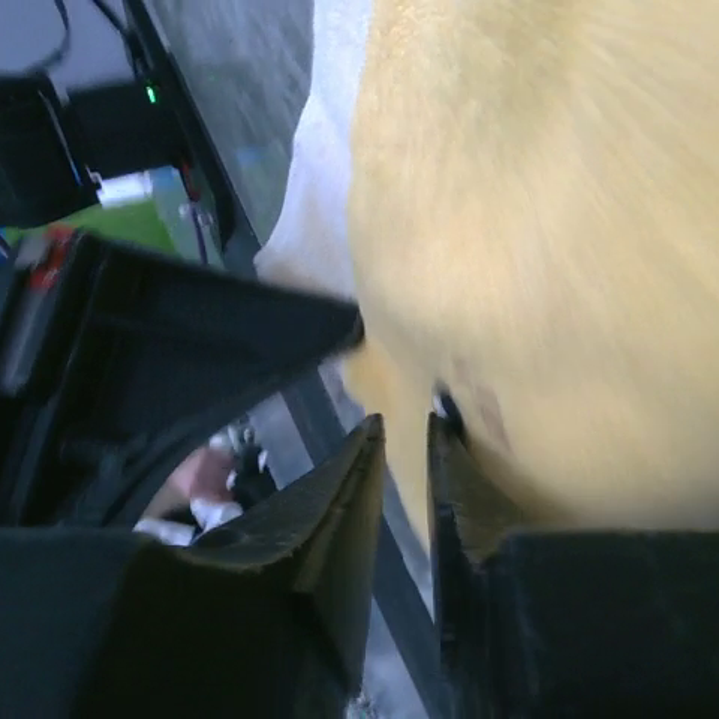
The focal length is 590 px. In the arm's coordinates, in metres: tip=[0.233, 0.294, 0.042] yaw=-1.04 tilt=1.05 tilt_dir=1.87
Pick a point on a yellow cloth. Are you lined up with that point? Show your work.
Yellow cloth: pixel (620, 210)
Spot straight below the gripper: (479, 398)
Gap right in the picture ≈ 0.036 m
Gap up in the picture ≈ 0.068 m
Picture right, in the arm's axes = (cos(yaw), sin(yaw)) = (cos(-1.04), sin(-1.04)) = (0.506, -0.862)
Picture up, in the arm's axes = (-sin(yaw), cos(yaw)) = (0.862, 0.506)
Move = gap right * picture right + gap up * picture up = 0.036 * (0.506, -0.862) + 0.068 * (0.862, 0.506) = (0.077, 0.003) m
Goal = tip + move = (0.233, 0.294) + (0.077, 0.003) = (0.310, 0.297) m
Length of the move = sqrt(0.077^2 + 0.003^2) = 0.077 m
Lined up (within 0.02 m)? 0.077 >= 0.02, so no
